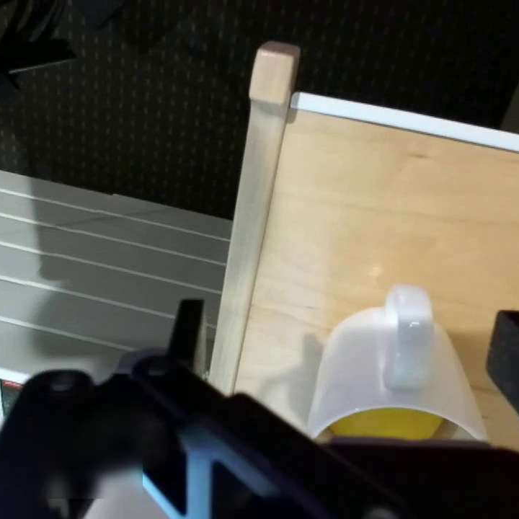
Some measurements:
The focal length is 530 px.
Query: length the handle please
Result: 5.4 centimeters
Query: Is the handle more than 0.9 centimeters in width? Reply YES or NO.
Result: YES
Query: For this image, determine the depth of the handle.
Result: 26.7 centimeters
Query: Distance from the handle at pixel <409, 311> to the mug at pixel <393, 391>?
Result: 4.1 centimeters
